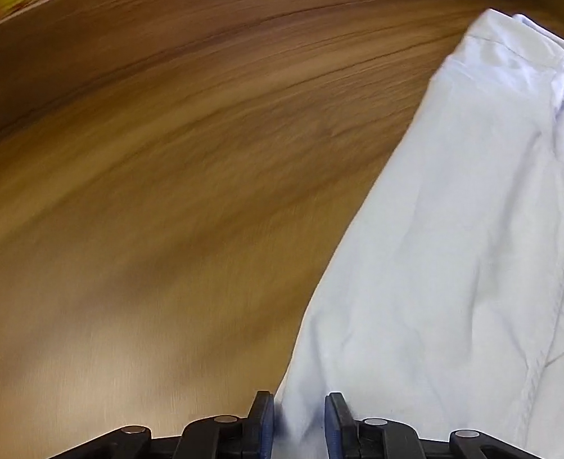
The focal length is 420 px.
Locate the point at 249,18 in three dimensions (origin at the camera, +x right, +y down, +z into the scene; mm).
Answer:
(-29, -186, 337)

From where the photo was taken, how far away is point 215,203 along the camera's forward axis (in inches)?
8.68

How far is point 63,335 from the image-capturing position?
17.3 centimetres

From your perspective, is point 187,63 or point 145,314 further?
point 187,63

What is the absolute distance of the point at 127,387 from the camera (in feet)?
0.531

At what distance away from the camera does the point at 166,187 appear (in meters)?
0.225

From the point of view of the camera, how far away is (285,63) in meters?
0.304

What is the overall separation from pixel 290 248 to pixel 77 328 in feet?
0.360

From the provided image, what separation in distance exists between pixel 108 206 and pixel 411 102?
0.215m

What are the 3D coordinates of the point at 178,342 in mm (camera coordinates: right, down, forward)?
(-46, 48, 175)

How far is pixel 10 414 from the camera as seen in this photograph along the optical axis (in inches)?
5.85

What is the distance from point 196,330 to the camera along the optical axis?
179 mm

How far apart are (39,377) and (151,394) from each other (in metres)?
0.057

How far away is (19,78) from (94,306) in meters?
0.184

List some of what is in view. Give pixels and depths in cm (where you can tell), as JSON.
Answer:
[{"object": "wooden table", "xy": [109, 248], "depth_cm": 20.2}, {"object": "white collared shirt", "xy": [474, 248]}]

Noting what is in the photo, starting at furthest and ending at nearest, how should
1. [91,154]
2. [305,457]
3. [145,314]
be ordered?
[91,154] → [145,314] → [305,457]

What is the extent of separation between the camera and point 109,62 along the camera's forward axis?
285 mm

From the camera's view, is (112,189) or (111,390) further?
(112,189)
